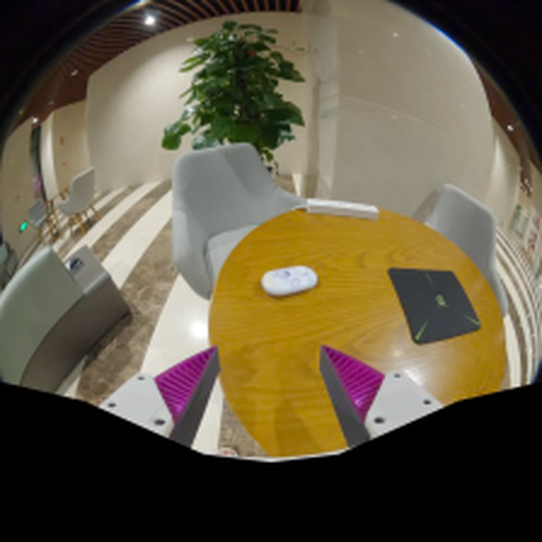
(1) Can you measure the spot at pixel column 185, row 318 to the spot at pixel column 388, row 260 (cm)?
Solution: 118.6 centimetres.
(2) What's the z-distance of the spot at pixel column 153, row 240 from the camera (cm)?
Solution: 190.4 centimetres.
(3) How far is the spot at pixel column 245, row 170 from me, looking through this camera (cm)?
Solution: 107.3 centimetres.
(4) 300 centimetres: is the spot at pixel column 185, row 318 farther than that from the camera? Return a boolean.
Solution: False
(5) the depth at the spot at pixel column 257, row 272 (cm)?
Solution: 42.7 centimetres.
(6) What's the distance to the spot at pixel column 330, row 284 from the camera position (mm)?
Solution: 401 millimetres.
